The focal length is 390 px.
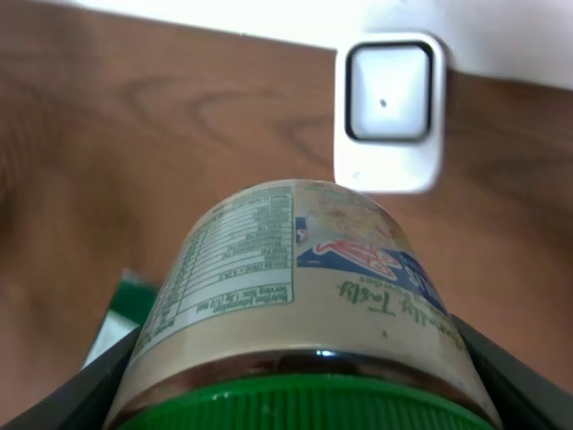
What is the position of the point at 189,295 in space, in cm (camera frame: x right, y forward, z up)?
(-1.8, 7.1, -1.5)

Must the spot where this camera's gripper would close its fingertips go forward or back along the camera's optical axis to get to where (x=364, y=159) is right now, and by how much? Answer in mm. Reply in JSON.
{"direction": "forward", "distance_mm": 241}

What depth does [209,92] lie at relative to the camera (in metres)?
0.44

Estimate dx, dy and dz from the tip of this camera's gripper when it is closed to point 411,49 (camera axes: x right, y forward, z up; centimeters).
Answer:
(10.2, 21.9, 17.0)

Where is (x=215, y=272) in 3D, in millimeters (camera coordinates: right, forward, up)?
(-13, 72, -11)

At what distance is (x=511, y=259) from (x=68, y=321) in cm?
43.5

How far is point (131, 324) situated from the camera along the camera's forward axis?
0.37 m

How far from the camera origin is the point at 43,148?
1.471ft

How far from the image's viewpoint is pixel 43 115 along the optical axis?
46.0 centimetres

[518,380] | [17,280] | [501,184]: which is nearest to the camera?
[518,380]

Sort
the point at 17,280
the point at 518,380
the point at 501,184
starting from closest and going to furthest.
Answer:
the point at 518,380
the point at 501,184
the point at 17,280

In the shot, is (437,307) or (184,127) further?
(184,127)

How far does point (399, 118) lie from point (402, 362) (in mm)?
297

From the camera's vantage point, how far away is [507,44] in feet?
1.15

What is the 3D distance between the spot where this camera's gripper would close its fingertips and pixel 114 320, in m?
0.34

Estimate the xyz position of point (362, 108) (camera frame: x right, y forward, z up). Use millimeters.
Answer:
(65, 330, 91)

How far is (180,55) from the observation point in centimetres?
45.5

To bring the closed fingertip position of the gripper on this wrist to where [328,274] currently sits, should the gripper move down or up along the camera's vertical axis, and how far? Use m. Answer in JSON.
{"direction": "up", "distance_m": 0.024}

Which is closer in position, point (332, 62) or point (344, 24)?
point (344, 24)

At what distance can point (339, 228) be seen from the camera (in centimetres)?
7.7

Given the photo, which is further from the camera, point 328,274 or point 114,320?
point 114,320

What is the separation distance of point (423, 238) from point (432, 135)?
0.10 m

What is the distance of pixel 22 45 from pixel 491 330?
62.8cm

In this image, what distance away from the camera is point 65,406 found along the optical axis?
0.06 m

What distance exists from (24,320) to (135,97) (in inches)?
10.59

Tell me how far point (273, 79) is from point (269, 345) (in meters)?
0.41

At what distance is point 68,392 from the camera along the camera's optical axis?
0.07 m
